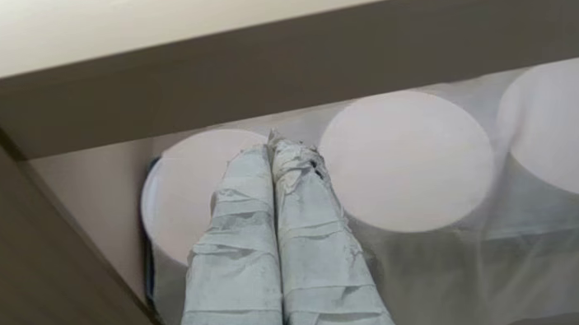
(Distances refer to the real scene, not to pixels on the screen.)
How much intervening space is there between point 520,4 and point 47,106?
1.141 feet

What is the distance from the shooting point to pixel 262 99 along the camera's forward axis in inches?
16.77

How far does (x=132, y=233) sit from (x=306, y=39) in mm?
452

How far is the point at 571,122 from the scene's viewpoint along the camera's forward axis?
2.650 feet

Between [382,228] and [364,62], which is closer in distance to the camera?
[364,62]

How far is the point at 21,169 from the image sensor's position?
1.424 ft

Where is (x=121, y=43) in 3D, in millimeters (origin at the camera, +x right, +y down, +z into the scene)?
(-117, -83, 360)

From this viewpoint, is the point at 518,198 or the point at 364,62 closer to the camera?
the point at 364,62

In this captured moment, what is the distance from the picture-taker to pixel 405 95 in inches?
33.78

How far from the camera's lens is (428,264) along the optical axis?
755 mm

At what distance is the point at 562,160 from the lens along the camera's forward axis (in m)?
0.774

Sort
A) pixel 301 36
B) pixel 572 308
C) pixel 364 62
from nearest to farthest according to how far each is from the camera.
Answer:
pixel 301 36 → pixel 364 62 → pixel 572 308

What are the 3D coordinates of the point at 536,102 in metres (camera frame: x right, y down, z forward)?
(0.361, -0.087, 0.825)

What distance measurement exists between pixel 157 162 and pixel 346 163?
28.9 centimetres

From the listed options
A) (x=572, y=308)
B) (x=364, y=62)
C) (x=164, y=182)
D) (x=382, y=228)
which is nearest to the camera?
(x=364, y=62)

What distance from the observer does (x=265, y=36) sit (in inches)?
14.32

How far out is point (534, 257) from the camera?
767 mm

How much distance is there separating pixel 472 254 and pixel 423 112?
0.225 meters

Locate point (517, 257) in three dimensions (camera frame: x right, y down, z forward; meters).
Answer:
(0.313, 0.132, 0.762)

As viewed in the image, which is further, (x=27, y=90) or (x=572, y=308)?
(x=572, y=308)

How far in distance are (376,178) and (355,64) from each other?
395 mm

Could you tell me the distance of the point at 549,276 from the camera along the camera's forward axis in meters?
0.816

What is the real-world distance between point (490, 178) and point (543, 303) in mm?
270
